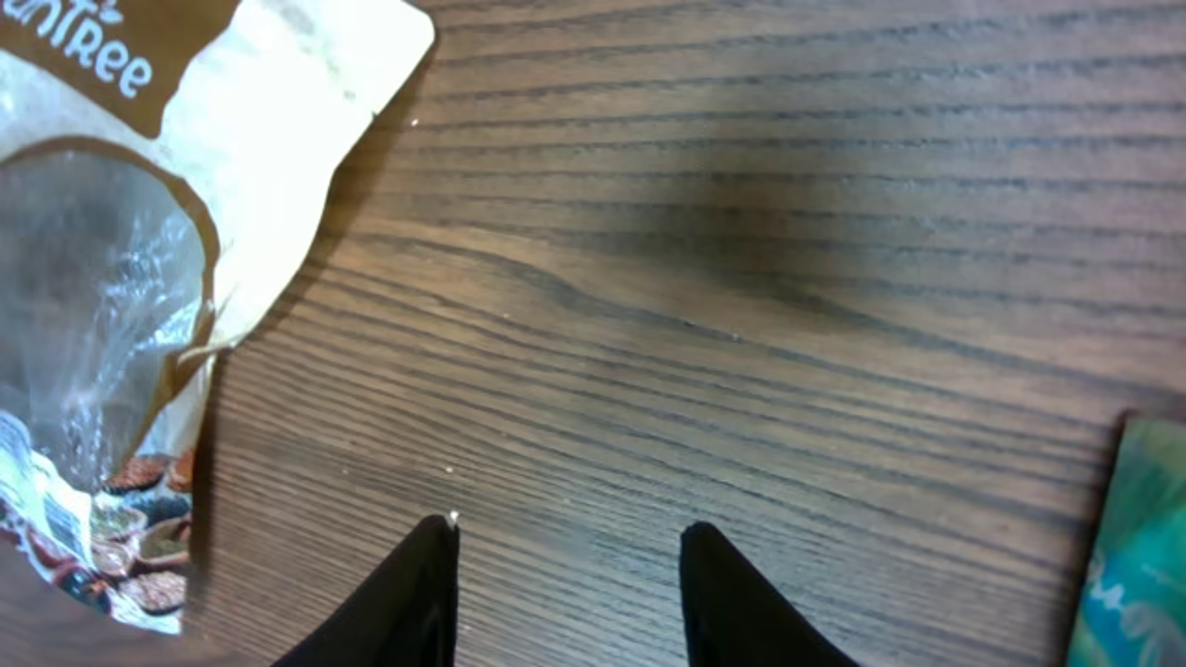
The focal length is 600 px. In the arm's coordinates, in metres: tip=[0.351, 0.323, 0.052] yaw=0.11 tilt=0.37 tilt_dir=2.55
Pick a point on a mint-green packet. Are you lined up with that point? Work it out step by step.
Mint-green packet: pixel (1131, 621)
Spot straight below the gripper: (656, 428)
Error right in the image ≈ 0.096 m
Error up in the image ≈ -0.025 m
Image right, in the arm's axes = (cos(yaw), sin(yaw)) = (cos(0.11), sin(0.11)) = (0.994, 0.110)
Image up, in the arm's axes = (-sin(yaw), cos(yaw)) = (-0.110, 0.994)
Move = error right * image right + error up * image up = 0.096 * (0.994, 0.110) + (-0.025) * (-0.110, 0.994) = (0.098, -0.014) m
Target = tip + move = (0.351, 0.323) + (0.098, -0.014) = (0.449, 0.309) m
Distance to move = sqrt(0.098^2 + (-0.014)^2) = 0.099 m
Lined up (within 0.02 m)? 0.099 >= 0.02, so no
